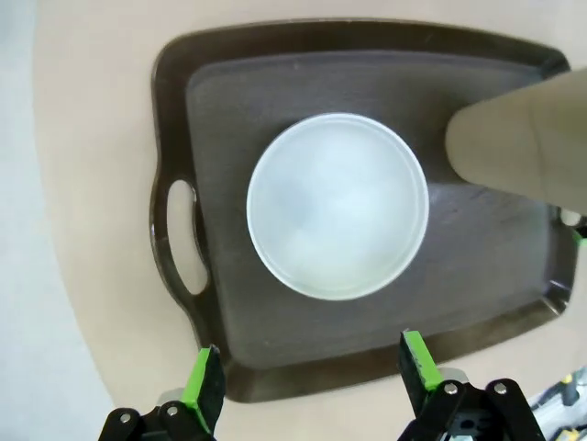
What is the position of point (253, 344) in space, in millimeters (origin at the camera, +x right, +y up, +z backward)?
(-31, -100, -275)

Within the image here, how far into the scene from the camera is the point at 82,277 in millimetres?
232

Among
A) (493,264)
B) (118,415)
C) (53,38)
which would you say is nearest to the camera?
(118,415)

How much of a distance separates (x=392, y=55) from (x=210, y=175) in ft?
0.585

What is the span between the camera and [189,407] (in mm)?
89

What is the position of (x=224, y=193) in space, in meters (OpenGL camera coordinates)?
(-0.048, 0.025, -0.243)

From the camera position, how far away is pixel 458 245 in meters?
0.301

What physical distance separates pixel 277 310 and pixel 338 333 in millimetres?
64

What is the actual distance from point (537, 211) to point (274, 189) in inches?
12.38

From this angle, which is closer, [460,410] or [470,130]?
[460,410]

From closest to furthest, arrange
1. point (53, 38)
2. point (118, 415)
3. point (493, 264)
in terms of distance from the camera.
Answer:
point (118, 415) < point (53, 38) < point (493, 264)

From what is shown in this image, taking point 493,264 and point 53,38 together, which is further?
point 493,264

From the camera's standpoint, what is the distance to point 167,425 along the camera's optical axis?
81mm

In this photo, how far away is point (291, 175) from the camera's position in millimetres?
240

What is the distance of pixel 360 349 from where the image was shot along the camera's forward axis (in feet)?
0.981

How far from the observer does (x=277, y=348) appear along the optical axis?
28.1cm

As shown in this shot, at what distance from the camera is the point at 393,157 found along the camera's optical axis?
0.240 meters

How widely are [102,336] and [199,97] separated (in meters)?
0.213

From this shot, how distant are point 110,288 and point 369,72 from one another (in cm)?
27.2

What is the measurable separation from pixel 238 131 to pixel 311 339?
186 mm

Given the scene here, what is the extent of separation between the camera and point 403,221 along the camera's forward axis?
0.825 feet

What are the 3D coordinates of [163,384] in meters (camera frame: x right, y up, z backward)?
(-0.116, -0.145, -0.269)
